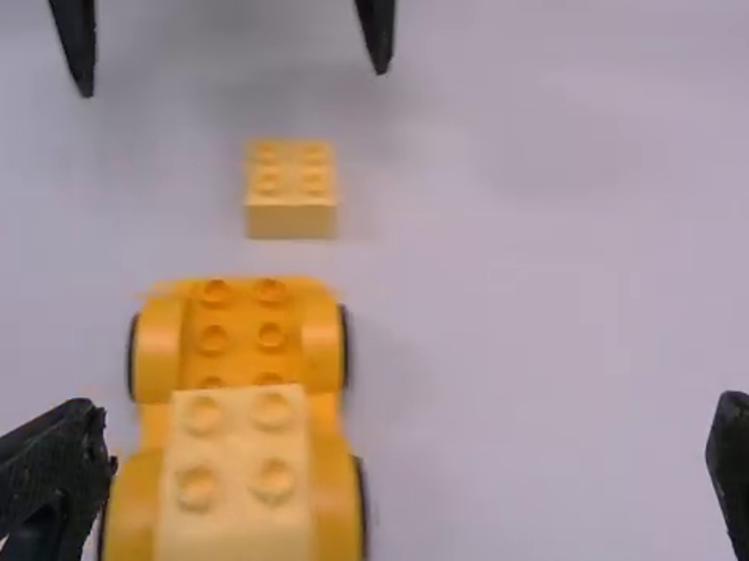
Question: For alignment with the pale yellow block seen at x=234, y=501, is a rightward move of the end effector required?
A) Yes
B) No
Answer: B

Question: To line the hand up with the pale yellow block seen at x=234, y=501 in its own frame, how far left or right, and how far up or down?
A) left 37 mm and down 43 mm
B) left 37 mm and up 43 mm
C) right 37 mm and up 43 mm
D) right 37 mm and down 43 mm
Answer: A

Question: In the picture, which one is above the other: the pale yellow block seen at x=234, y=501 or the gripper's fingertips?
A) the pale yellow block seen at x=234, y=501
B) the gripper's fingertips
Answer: B

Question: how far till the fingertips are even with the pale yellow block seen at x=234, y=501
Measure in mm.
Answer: 22 mm

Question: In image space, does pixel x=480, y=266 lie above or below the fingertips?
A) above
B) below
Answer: A

